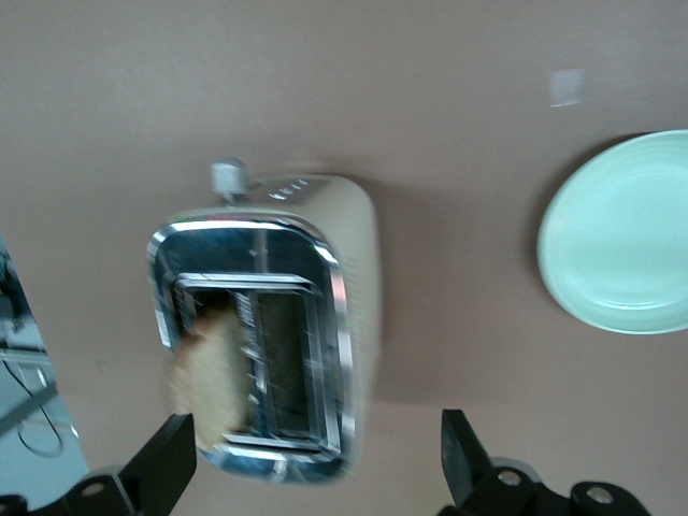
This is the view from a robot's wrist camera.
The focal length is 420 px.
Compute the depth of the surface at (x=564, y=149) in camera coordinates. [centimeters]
Around 39.3 centimeters
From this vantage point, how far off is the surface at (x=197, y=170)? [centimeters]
Around 46.9 centimeters
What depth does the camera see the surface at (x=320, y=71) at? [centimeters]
Around 40.8 centimeters
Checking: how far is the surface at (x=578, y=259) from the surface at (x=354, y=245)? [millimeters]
Around 245 millimeters
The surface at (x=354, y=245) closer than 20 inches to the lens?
Yes
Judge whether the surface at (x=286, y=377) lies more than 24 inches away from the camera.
No
